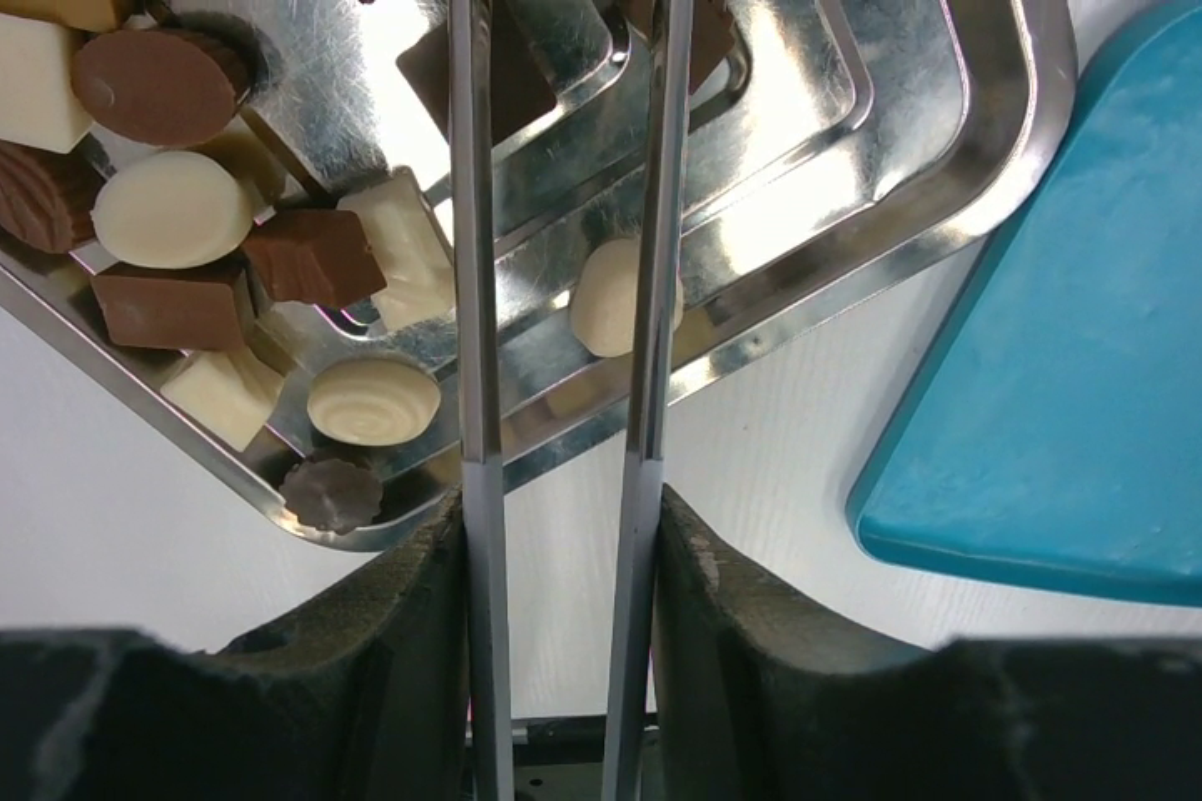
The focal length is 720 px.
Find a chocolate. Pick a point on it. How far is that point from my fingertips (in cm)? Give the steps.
Where the fingertips would meet: at (562, 494), depth ≈ 14.9 cm
Chocolate: at (161, 79), depth ≈ 15.6 cm
Forward = object depth - fingertip depth = 15.6 - 14.9 = 0.7 cm
Right of the fingertips ≈ -8.8 cm
Down from the fingertips ≈ -8.9 cm
Straight-line distance = √(forward² + right² + down²) = √(0.7² + (-8.8)² + (-8.9)²) = 12.5 cm
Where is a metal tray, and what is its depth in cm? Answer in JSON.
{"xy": [882, 107], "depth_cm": 18.1}
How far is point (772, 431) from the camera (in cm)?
23.8
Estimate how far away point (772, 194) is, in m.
0.193
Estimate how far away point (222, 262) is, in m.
0.191
